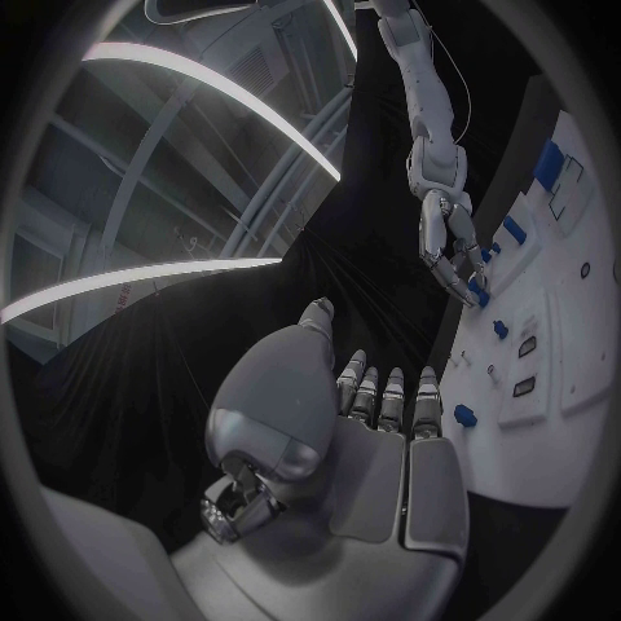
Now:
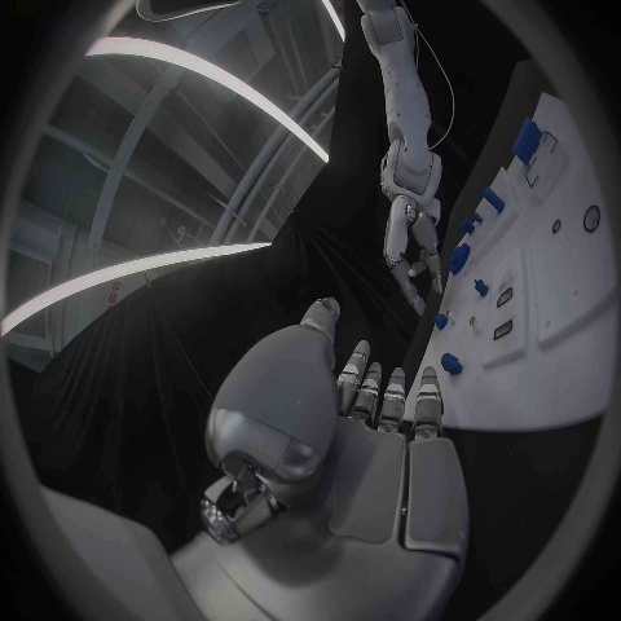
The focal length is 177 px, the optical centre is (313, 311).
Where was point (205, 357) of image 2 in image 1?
[208, 373]
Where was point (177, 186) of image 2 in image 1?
[191, 197]
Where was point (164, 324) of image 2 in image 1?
[170, 335]
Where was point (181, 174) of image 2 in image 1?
[195, 185]
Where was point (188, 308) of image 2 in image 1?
[194, 321]
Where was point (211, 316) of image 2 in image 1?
[217, 331]
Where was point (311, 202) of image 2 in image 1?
[322, 221]
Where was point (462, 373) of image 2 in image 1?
[476, 427]
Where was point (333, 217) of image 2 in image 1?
[343, 237]
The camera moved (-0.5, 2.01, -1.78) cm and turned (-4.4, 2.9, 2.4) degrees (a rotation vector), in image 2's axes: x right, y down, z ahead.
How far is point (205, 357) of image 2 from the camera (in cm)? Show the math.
Same point in image 1: (208, 373)
Lens distortion: too large to triangulate
Depth by eye ≈ 61.9 cm
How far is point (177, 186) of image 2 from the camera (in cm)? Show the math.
Same point in image 1: (191, 197)
Lens distortion: too large to triangulate
Depth by eye ≈ 174.5 cm
